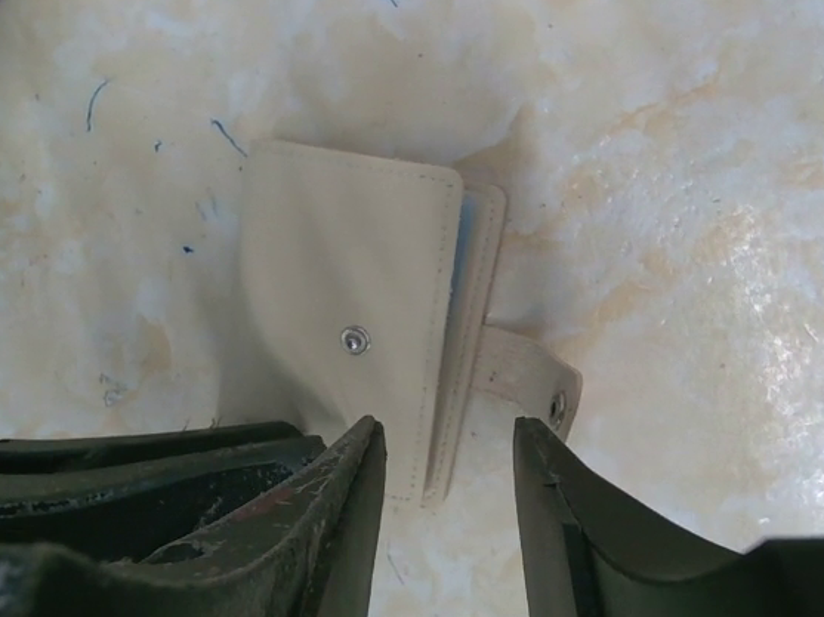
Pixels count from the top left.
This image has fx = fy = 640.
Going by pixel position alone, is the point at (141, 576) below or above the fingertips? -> The point at (141, 576) appears below the fingertips in the image.
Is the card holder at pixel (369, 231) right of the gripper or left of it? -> The card holder at pixel (369, 231)? left.
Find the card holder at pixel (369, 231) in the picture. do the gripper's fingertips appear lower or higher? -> The gripper's fingertips are lower in the picture.
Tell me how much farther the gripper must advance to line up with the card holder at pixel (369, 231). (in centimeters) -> About 5.6 centimeters along the axis.
